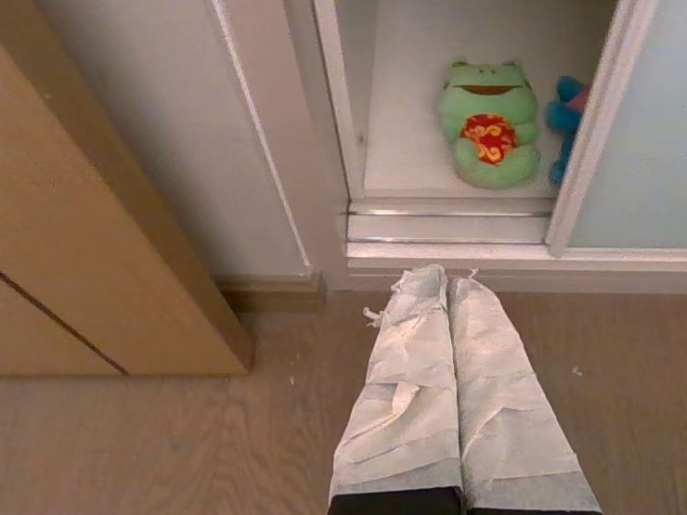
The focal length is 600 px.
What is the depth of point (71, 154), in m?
0.380
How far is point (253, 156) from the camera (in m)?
0.562
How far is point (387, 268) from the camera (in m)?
0.788
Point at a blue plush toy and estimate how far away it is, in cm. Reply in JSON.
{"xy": [563, 114], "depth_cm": 77.2}
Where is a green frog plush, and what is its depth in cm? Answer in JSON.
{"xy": [488, 98], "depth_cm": 75.1}
